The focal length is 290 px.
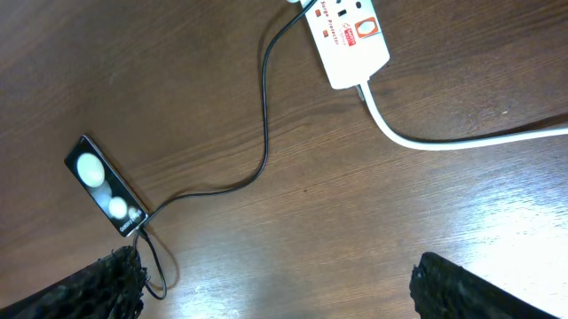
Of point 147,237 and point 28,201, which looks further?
point 28,201

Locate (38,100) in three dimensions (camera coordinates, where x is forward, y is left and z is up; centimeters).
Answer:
(46.7, 39.8, 9.5)

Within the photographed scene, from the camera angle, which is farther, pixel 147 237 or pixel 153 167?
pixel 147 237

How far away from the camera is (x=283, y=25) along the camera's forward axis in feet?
1.11

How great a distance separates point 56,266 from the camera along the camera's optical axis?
538mm

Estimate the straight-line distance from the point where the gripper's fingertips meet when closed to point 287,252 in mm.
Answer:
316

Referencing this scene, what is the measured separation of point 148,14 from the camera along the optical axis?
0.38 m

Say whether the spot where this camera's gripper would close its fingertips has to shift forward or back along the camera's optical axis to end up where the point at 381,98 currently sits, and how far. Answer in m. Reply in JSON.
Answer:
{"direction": "forward", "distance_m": 0.229}

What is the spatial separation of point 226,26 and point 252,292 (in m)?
0.37

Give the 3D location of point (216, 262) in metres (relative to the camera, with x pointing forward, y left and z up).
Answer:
(0.433, 0.098, -0.157)

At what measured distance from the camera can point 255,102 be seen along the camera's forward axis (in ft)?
1.20

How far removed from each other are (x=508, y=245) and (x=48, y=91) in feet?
2.21

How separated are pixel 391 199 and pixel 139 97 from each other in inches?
14.51

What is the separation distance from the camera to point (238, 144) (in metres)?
0.38

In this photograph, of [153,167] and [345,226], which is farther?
[153,167]

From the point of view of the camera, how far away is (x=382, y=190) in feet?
1.13

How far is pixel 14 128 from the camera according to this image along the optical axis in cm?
49.6

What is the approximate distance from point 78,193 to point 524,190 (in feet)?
2.06

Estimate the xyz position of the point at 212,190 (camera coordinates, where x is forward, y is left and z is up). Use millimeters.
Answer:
(409, 98, -46)

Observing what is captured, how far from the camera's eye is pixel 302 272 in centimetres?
39.7

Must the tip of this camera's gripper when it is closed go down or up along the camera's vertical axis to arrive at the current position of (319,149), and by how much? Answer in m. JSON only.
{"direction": "up", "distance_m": 0.046}

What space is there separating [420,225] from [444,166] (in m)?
0.08

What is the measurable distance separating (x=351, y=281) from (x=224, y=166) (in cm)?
22.9

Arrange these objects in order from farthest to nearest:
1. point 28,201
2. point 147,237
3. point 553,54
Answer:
point 28,201, point 147,237, point 553,54

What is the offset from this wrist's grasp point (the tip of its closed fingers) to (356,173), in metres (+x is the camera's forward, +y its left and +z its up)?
(0.255, -0.091, 0.017)

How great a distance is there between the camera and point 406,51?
1.009 ft

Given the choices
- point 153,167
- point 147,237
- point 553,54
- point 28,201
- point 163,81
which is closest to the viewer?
point 553,54
